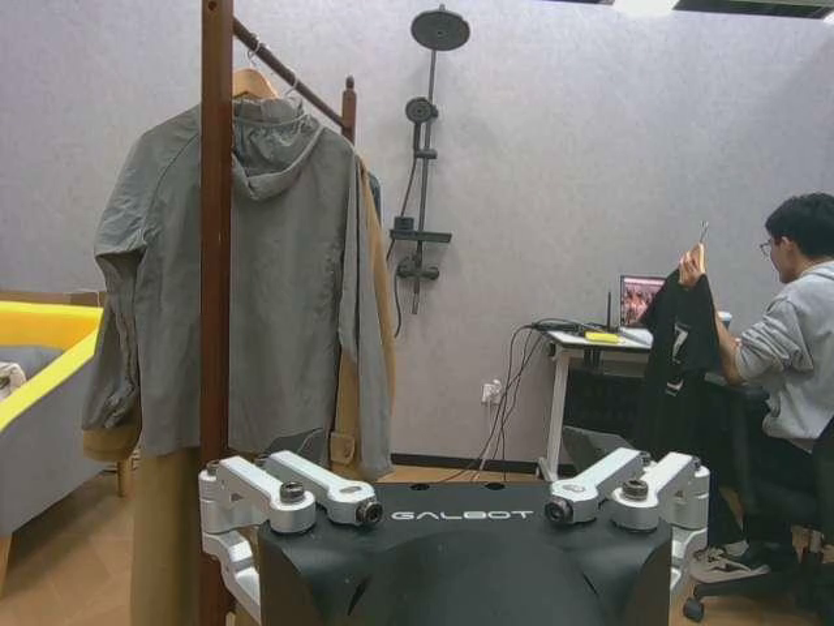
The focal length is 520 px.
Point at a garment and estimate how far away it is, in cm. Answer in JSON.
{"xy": [786, 351], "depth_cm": 136.6}
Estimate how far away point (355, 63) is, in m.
2.290
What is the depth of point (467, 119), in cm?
231.0
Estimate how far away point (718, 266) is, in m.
2.372
